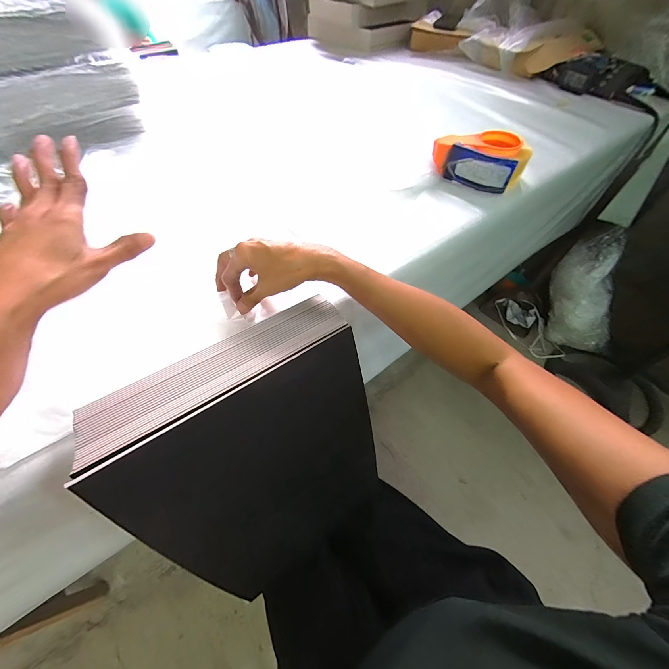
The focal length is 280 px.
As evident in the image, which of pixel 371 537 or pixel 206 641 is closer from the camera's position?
pixel 371 537

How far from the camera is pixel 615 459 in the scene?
0.186 m

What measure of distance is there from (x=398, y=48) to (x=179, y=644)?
2128 millimetres

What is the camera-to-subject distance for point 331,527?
488 millimetres

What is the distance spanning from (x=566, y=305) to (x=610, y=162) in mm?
680

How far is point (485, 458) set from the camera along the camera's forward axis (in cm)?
102.6

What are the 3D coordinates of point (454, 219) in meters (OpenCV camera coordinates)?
(0.226, -0.217, 0.532)

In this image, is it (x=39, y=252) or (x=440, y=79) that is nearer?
(x=39, y=252)

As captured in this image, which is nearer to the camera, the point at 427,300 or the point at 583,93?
the point at 427,300

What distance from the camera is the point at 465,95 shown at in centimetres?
93.9

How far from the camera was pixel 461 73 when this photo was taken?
1.033m

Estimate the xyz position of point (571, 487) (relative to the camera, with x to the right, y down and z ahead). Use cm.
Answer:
(18.8, 12.1, 22.2)

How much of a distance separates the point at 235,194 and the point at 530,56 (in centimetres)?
105.2

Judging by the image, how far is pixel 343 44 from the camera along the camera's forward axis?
118.4cm

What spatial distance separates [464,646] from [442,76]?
1445 millimetres

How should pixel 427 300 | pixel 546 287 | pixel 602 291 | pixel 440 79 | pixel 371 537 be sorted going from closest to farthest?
pixel 427 300
pixel 371 537
pixel 440 79
pixel 602 291
pixel 546 287

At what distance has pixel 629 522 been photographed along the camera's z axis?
171mm

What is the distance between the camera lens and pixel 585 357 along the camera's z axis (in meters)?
1.262

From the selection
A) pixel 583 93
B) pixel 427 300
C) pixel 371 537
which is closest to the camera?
pixel 427 300

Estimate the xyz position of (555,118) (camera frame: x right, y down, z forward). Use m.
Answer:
(0.557, -0.545, 0.708)

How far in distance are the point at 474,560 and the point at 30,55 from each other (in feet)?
3.875

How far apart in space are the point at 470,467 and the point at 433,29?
1695 mm

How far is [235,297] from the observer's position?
32.7 centimetres
